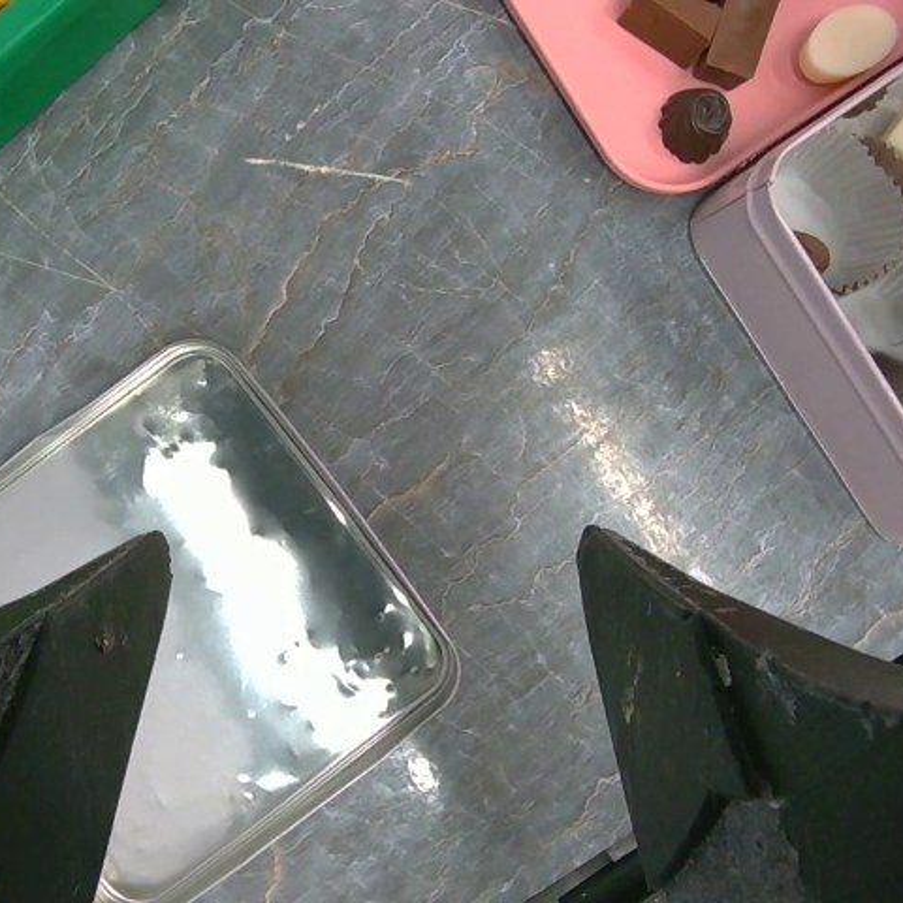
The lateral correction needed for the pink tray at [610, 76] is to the right.
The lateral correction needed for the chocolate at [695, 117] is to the right.
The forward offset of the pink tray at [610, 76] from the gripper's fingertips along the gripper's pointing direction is 23 cm.
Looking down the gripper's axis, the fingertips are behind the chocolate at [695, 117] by 21 cm.
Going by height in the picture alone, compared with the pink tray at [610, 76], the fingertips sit lower.
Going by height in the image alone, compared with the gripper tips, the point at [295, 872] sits lower.
